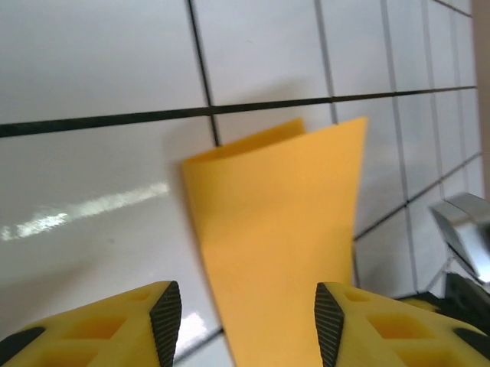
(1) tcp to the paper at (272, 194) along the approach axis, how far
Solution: 0.06 m
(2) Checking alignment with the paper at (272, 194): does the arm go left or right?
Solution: right
